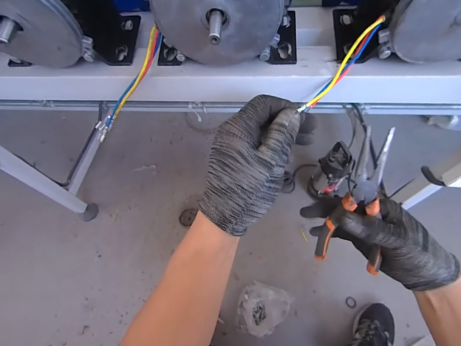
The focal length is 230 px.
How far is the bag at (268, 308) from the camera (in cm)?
72.4
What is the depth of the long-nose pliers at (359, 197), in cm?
27.6
